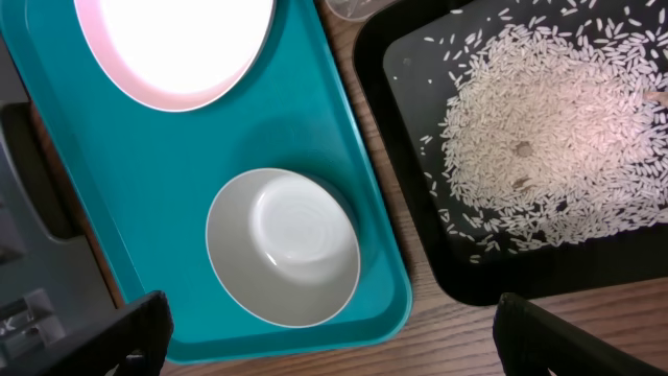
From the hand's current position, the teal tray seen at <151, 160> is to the left.
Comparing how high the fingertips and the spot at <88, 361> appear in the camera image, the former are higher.
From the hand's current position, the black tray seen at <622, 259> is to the right.
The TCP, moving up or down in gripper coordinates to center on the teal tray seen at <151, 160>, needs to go 3.9 cm down.
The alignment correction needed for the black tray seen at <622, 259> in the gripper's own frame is 17.1 cm to the right and 4.9 cm down.
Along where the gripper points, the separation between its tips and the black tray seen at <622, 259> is 9.1 cm.
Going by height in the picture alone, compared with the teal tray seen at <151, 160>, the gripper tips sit lower.
